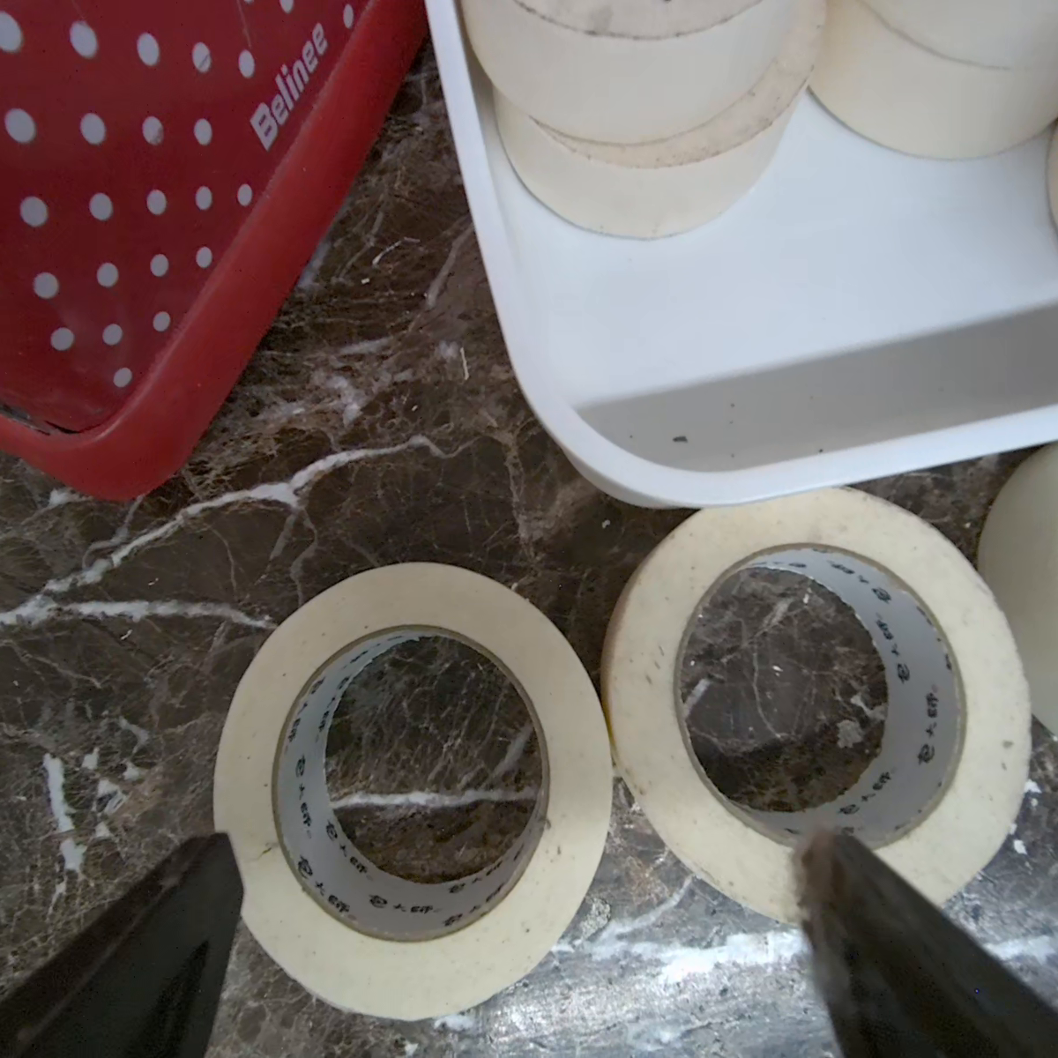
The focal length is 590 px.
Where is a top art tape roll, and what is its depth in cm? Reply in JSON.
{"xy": [622, 71], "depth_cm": 17.2}
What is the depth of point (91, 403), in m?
0.181
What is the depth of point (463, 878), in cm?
19.6
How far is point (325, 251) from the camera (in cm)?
24.2
